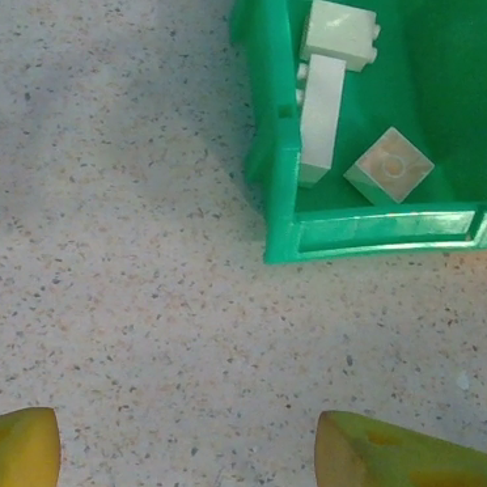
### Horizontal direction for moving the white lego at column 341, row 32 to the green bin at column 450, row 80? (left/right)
right

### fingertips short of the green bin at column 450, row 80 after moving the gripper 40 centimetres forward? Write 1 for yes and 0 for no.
0

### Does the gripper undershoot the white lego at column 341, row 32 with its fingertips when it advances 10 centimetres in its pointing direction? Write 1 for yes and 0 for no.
1

